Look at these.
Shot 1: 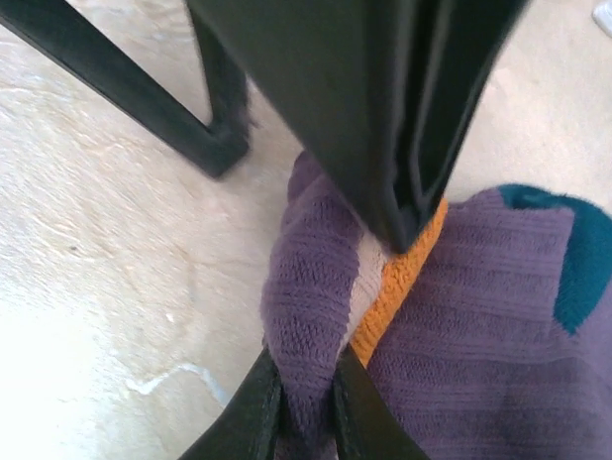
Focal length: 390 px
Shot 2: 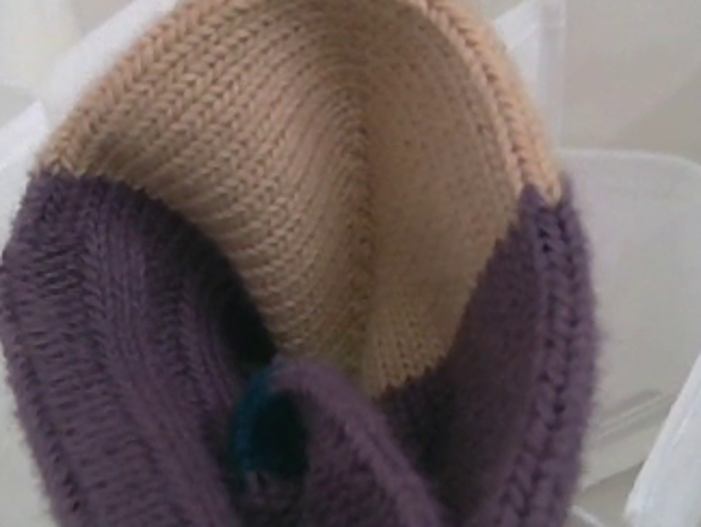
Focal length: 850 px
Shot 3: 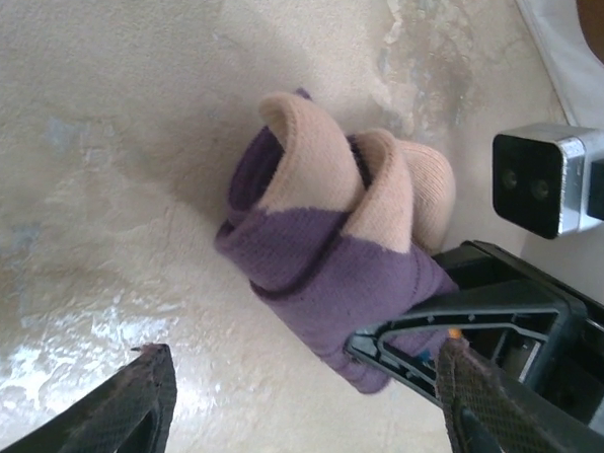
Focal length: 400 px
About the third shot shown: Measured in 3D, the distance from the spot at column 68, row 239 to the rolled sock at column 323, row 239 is 71 mm.
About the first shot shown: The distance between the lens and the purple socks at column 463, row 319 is 110 mm.
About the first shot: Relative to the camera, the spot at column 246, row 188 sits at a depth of 128 mm.
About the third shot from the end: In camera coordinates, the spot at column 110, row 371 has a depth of 99 mm.
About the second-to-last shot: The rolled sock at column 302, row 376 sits 77 mm from the camera.
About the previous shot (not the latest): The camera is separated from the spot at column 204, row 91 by 70 mm.
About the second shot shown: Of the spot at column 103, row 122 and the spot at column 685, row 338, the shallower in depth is the spot at column 103, row 122.
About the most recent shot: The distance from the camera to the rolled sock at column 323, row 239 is 116 mm.
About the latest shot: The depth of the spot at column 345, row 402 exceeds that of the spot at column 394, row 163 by 79 mm.
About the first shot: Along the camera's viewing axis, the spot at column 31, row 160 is 117 mm out.
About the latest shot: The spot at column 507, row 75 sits 253 mm from the camera.
